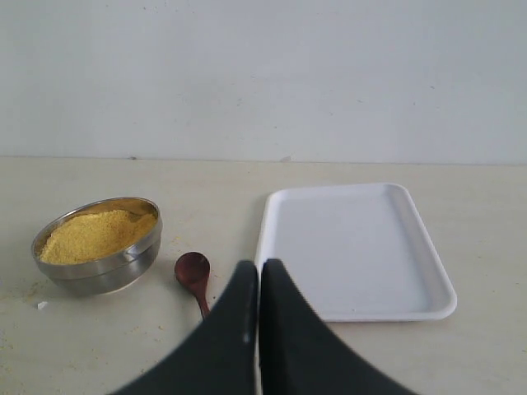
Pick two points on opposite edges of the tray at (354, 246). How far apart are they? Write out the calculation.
Physical size ≈ 19.6 cm
Edge pixels: (257, 254), (435, 251)
Size in the image = sqrt((435 - 257)^2 + (254 - 251)^2) = 178 px
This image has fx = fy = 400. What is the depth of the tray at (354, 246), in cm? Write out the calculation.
Distance = focal length * physical size / size in the image = 400 * 19.6 / 178 = 44.0 cm
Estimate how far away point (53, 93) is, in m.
0.796
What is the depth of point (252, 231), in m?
0.536
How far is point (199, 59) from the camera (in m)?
0.675
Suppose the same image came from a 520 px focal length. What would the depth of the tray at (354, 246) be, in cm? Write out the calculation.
Distance = focal length * physical size / size in the image = 520 * 19.6 / 178 = 57.3 cm
